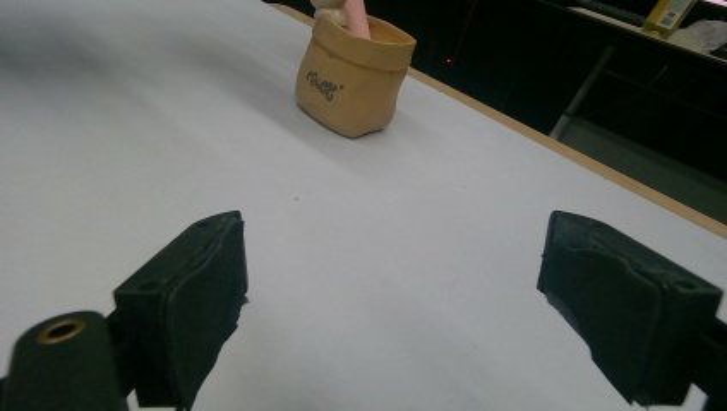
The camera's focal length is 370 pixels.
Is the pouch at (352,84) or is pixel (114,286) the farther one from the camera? I think the pouch at (352,84).
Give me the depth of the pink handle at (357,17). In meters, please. Around 0.280 m.
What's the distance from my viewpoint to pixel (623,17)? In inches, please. 44.9 in, roughly.
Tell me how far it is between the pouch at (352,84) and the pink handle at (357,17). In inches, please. That's roughly 2.1 in.
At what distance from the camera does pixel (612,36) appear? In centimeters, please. Looks like 90.4 cm.
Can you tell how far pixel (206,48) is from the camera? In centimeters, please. 37.2 cm or so.
